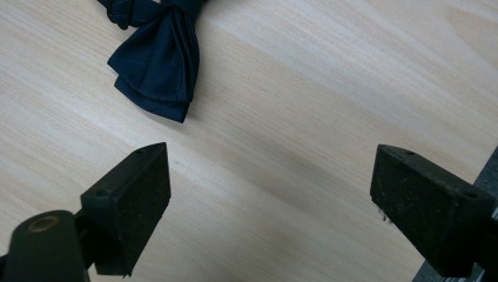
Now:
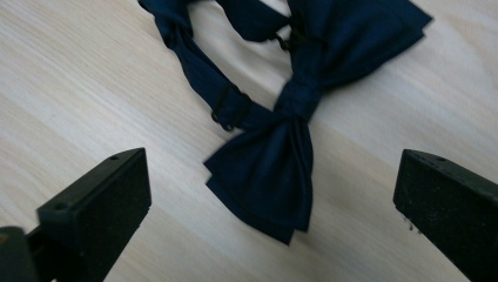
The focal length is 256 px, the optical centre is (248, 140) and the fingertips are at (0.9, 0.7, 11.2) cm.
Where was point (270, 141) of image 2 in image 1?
[159, 35]
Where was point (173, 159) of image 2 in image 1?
[85, 68]
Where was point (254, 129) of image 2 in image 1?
[145, 24]
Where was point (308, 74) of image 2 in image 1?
out of view
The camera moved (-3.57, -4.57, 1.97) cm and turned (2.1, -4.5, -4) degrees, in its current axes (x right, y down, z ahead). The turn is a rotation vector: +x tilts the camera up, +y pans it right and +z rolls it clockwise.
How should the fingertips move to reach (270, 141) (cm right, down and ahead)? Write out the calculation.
In image 1: (159, 35)
Lens distortion: small
Without the rotation = (159, 35) rotated by (-2.1, 4.5, 4) degrees = (189, 43)
Parallax in y = 43 − 141 = -98 px
Pixels from centre = 43 − 140 = -97 px
Depth = (focal length × move down − pixels from centre × move ahead) ÷ parallax = (256 × (-4.57) − (-97) × 1.97) ÷ (-98) = (-1169.92 − (-191.09)) ÷ (-98) = -978.83 ÷ (-98) = 10.0 cm
Right of the camera = (x − centre x) × depth ÷ focal length = (270 − 248) × 10.0 ÷ 256 = 0.9 cm
Down from the camera = (y − centre y) × depth ÷ focal length = (141 − 140) × 10.0 ÷ 256 = 0.0 cm
Offset = (right, down, depth) − fingertips = (0.9, 0.0, 10.0) − (0.9, 0.7, 11.2) = (0.0, -0.7, -1.2) cm
Between the fingers? yes
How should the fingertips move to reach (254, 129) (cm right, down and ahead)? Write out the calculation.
In image 1: (145, 24)
Lens distortion: small
Without the rotation = (145, 24) rotated by (-2.1, 4.5, 4) degrees = (177, 32)
Parallax in y = 32 − 129 = -97 px
Pixels from centre = 32 − 140 = -108 px
Depth = (focal length × move down − pixels from centre × move ahead) ÷ parallax = (256 × (-4.57) − (-108) × 1.97) ÷ (-97) = (-1169.92 − (-212.76)) ÷ (-97) = -957.16 ÷ (-97) = 9.9 cm
Right of the camera = (x − centre x) × depth ÷ focal length = (254 − 248) × 9.9 ÷ 256 = 0.2 cm
Down from the camera = (y − centre y) × depth ÷ focal length = (129 − 140) × 9.9 ÷ 256 = -0.4 cm
Offset = (right, down, depth) − fingertips = (0.2, -0.4, 9.9) − (0.9, 0.7, 11.2) = (-0.7, -1.1, -1.3) cm
Between the fingers? maybe
